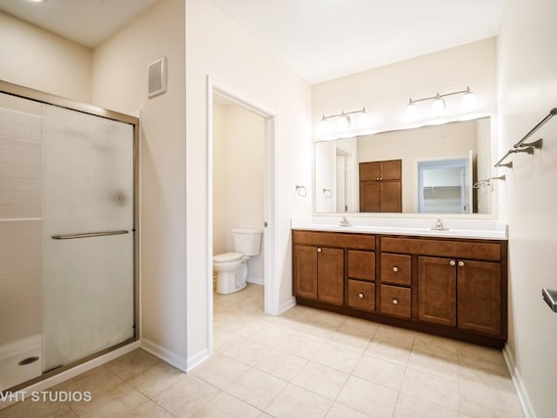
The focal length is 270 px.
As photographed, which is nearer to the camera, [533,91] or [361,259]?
[533,91]

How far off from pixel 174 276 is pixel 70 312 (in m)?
0.71

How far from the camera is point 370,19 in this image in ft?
7.27

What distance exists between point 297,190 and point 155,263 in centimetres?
168

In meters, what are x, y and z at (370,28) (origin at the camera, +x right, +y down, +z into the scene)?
(0.77, -1.53, 2.33)

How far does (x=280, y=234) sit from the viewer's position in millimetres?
2766

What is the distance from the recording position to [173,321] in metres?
1.84

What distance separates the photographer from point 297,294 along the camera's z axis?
115 inches

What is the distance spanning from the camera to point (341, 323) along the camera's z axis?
2540mm

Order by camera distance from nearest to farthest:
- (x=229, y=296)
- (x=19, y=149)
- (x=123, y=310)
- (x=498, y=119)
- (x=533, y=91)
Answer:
(x=533, y=91) < (x=19, y=149) < (x=123, y=310) < (x=498, y=119) < (x=229, y=296)

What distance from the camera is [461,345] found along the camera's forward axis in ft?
7.16

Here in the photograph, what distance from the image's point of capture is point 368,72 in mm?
3023

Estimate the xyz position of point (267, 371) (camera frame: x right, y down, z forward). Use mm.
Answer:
(-75, 1071, 1779)

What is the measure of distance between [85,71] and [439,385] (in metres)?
3.88

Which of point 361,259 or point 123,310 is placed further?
point 361,259

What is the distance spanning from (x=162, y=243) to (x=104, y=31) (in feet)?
6.59

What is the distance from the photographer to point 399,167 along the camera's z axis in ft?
9.51

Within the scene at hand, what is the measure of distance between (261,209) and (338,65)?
1.95 metres

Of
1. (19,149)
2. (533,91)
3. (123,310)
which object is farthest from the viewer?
(123,310)

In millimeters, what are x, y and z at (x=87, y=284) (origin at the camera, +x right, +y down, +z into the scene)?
(-1338, 528, 1826)

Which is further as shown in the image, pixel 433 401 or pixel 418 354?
pixel 418 354

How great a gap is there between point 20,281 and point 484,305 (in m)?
3.47

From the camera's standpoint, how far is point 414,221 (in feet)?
9.21
